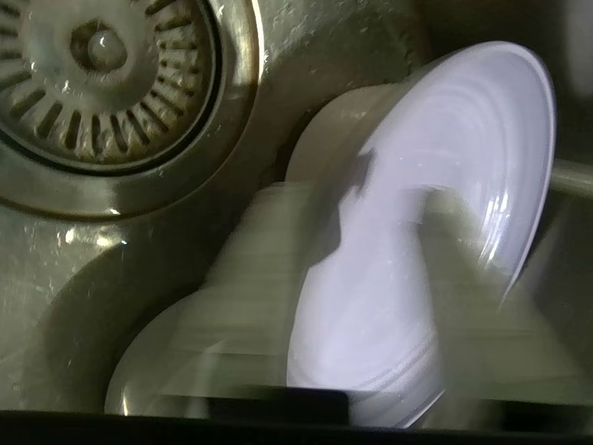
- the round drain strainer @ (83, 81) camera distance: 15 cm
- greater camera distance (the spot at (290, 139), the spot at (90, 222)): the spot at (290, 139)
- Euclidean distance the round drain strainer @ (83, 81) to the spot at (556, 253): 30 cm
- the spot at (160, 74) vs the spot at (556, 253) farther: the spot at (556, 253)
